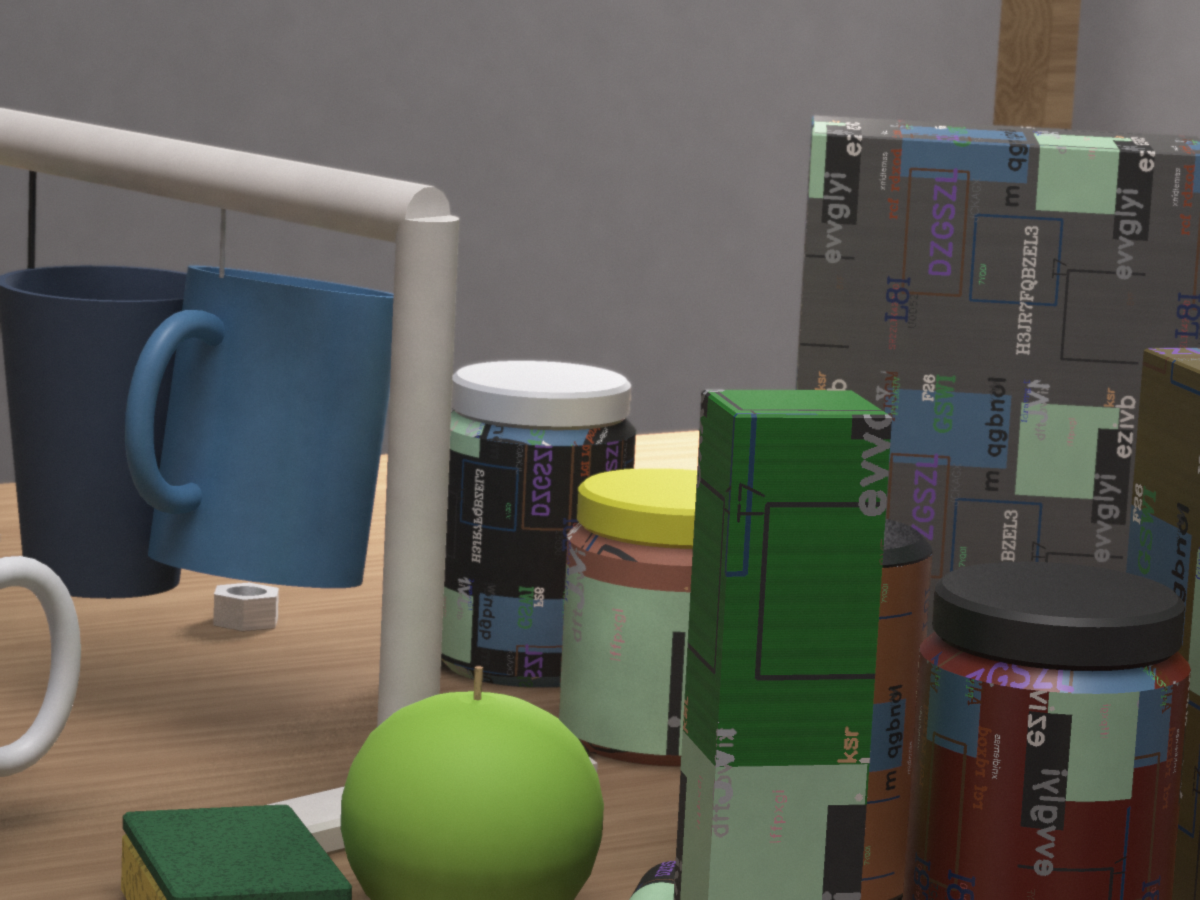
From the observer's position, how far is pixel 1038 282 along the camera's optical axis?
1.436 metres

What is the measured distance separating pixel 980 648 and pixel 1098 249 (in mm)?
439

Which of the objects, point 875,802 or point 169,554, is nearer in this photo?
point 875,802

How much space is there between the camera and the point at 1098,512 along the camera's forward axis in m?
1.453

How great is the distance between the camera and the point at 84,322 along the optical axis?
1330 mm

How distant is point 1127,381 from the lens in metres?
1.442

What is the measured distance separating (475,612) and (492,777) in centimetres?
33.2

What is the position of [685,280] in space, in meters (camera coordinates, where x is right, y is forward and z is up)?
(0.104, 4.496, 0.206)

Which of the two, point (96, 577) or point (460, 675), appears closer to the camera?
point (96, 577)

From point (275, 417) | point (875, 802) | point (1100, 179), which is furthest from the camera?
point (1100, 179)

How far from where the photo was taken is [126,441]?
129.2 centimetres

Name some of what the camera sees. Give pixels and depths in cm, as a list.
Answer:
- nut (245,606): 152.0 cm
- mug (264,427): 131.1 cm

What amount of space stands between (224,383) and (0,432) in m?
3.873

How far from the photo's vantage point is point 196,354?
4.338ft

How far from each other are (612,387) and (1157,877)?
0.462 metres

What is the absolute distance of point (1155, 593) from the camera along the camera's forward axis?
104.6 cm

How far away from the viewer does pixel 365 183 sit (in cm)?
124.9

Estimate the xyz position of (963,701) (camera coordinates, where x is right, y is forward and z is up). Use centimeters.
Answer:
(10.1, 102.5, -7.0)
